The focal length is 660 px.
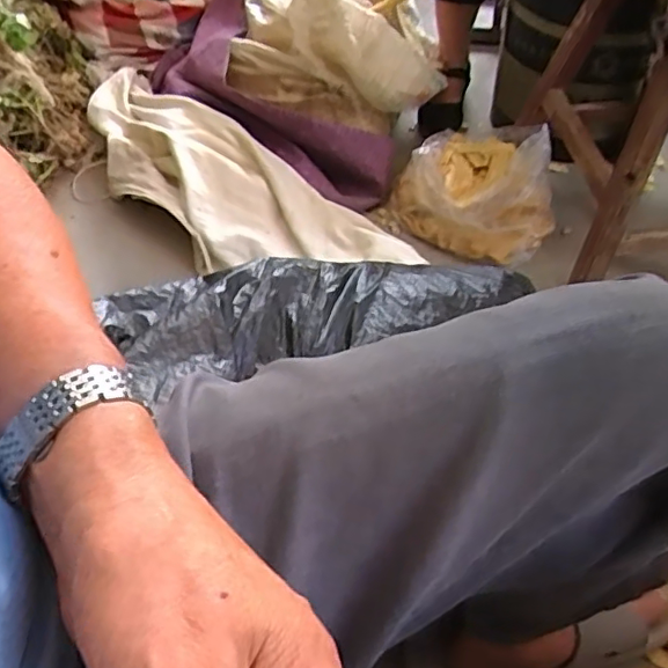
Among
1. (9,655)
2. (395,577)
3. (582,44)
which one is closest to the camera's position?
(9,655)

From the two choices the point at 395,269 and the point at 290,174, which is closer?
the point at 395,269

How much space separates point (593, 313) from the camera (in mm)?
328

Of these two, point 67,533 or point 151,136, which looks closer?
point 67,533

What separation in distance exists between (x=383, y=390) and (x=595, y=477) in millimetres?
114

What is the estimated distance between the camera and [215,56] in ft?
3.77

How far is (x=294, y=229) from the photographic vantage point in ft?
3.32

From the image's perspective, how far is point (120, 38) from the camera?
1352 mm

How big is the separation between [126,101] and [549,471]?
3.853 ft

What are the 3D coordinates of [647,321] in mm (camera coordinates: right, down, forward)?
(153, -6, 324)

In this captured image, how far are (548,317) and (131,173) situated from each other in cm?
90.3

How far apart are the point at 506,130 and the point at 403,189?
210mm

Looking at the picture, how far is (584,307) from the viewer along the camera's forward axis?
1.095ft

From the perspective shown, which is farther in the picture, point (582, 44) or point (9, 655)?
point (582, 44)

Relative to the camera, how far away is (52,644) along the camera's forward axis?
0.701ft

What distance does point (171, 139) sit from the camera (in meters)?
1.04

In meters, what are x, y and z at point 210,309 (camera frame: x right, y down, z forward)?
(-0.128, -0.025, 0.674)

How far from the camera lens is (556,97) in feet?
3.32

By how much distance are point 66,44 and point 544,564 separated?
1382 millimetres

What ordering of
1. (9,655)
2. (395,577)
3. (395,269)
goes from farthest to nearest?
1. (395,269)
2. (395,577)
3. (9,655)

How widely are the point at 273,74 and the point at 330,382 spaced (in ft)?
3.08

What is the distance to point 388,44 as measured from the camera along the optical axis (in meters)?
1.12

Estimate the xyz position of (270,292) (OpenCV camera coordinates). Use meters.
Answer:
(-0.070, -0.046, 0.716)
